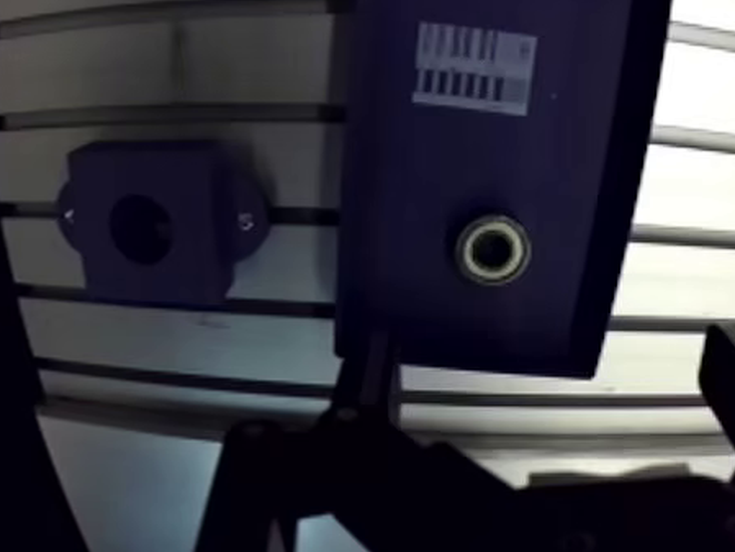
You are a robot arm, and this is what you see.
Give me a length estimate for the white label.
[A] 0.024 m [B] 0.050 m [C] 0.035 m
[B] 0.050 m
Range to the white label?
[A] 0.169 m [B] 0.260 m [C] 0.111 m
[B] 0.260 m
